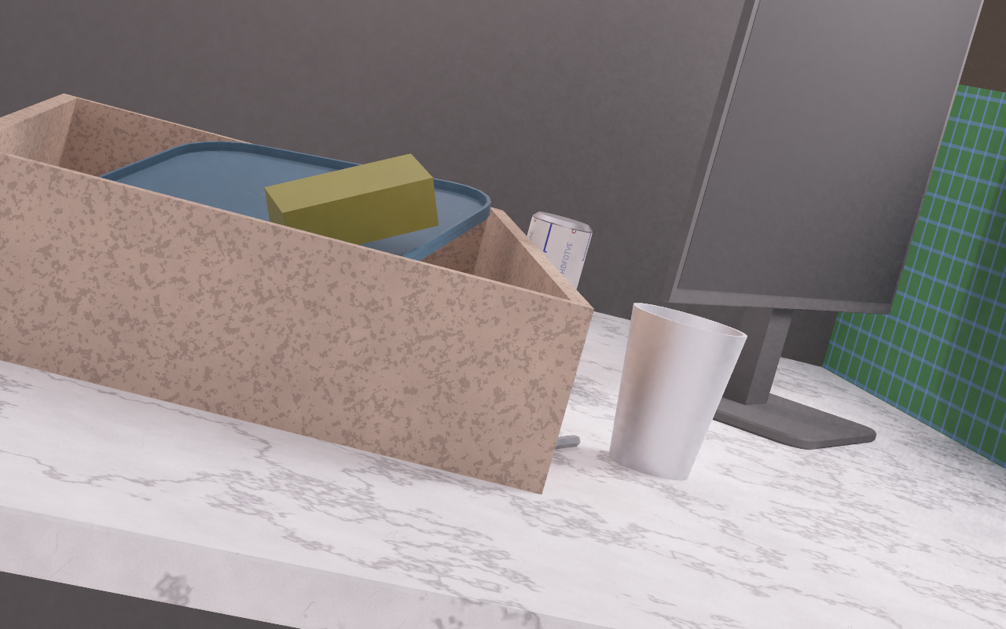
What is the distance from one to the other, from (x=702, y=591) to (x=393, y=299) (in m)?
0.264

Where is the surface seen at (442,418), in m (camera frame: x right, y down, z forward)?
(-0.037, 0.064, 1.258)

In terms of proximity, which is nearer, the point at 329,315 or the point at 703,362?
the point at 329,315

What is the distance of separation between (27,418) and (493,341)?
0.965ft

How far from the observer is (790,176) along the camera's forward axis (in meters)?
1.747

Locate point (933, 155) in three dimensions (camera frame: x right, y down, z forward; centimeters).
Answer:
(43.5, -16.1, 207.7)

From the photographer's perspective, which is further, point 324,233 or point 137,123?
point 137,123

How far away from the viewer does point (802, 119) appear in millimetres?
1732

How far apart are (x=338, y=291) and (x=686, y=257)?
0.439 meters

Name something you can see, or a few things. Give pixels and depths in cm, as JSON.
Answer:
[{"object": "block", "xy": [358, 201], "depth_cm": 145.8}, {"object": "monitor", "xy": [815, 181], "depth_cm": 180.3}]

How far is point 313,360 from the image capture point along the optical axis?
124.5cm

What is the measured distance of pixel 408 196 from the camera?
4.823 ft

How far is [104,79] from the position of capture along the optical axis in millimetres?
2181

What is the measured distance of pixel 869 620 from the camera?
117.4cm

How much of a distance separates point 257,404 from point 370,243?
296 millimetres

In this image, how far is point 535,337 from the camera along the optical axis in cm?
125.5

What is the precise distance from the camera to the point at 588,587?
107.1 cm

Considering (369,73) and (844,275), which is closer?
(844,275)
